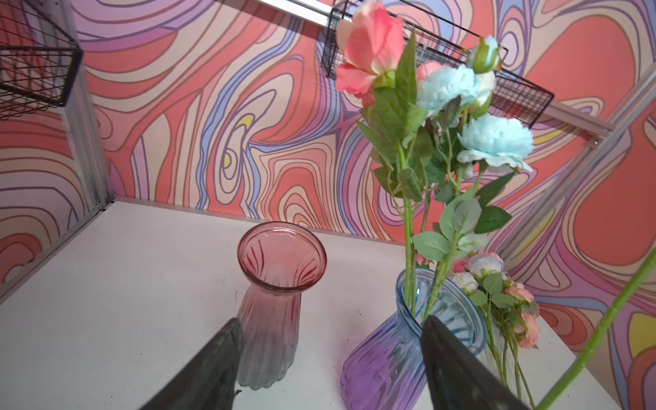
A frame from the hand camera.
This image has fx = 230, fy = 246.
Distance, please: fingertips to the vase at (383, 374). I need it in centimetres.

Approximately 25.6 cm.

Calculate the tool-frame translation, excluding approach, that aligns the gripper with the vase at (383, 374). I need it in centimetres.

Right 6.9 cm / down 22.3 cm.

